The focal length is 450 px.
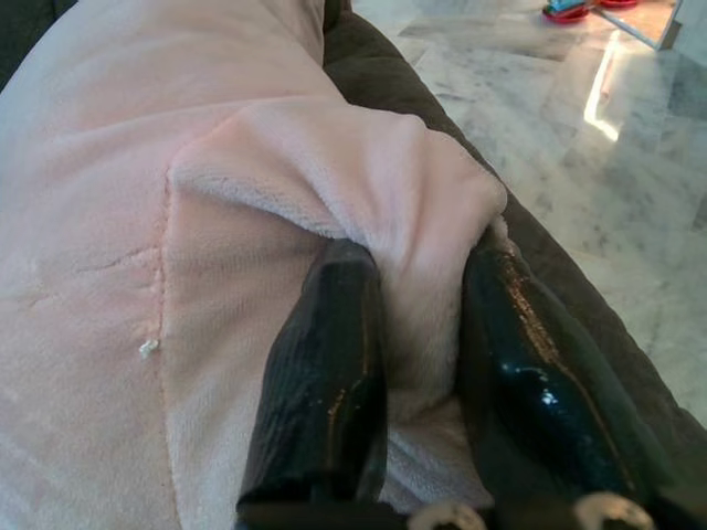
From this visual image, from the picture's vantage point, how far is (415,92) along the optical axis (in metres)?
0.444

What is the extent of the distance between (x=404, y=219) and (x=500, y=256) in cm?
1.8

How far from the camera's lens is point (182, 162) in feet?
0.332

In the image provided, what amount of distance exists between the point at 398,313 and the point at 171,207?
0.192ft

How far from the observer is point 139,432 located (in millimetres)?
82

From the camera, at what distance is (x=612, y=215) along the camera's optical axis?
1.010 metres

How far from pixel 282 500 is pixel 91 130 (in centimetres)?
11.9

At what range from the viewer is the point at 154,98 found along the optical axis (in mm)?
135

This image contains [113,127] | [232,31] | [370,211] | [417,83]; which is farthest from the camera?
[417,83]

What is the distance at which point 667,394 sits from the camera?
24.7cm

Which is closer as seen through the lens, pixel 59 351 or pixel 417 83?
pixel 59 351

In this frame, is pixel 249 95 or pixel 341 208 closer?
pixel 341 208

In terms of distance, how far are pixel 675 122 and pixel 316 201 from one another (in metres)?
1.445

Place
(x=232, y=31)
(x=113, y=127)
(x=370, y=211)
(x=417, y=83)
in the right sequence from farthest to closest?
(x=417, y=83) > (x=232, y=31) > (x=113, y=127) > (x=370, y=211)

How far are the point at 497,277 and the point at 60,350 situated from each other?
0.086 metres

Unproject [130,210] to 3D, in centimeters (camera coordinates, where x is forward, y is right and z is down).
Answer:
(10.2, -5.2, -1.0)

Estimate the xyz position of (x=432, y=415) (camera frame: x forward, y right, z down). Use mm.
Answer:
(76, 14, 28)

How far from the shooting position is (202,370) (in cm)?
8.6

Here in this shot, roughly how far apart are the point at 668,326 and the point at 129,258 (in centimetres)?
100.7

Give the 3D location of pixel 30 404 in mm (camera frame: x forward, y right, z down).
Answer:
(85, -62, 29)

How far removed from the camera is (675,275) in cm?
90.5

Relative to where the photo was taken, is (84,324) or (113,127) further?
(113,127)

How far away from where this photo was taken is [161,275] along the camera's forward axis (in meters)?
0.094
